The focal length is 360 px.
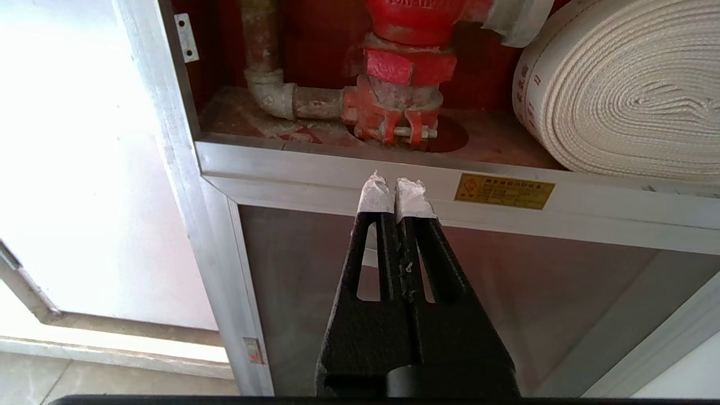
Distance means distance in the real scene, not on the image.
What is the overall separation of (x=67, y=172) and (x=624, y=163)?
2.915 feet

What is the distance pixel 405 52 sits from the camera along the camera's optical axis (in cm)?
33.6

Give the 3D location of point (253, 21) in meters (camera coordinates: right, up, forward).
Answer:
(-0.105, 0.178, 0.352)

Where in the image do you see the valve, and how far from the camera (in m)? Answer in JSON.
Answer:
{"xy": [410, 67], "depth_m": 0.337}

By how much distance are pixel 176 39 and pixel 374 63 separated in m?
0.175

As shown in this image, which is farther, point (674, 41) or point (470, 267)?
point (470, 267)

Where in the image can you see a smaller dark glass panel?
[506,293]

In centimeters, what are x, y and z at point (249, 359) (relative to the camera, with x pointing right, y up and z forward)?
(-19.8, -27.3, 63.8)

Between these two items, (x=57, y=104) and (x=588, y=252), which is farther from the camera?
(x=57, y=104)

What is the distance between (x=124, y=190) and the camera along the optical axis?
0.703m

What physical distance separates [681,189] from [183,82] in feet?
1.595

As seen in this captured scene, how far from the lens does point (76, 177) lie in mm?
691

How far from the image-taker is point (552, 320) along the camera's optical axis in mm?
506

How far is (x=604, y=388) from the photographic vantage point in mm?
615

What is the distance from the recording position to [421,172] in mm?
360

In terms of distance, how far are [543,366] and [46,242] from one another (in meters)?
1.062

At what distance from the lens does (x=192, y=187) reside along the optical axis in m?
0.399

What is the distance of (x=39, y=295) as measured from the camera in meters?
0.975

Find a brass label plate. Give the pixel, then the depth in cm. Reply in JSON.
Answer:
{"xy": [504, 192], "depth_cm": 36.5}

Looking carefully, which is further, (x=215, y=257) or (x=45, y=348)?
(x=45, y=348)
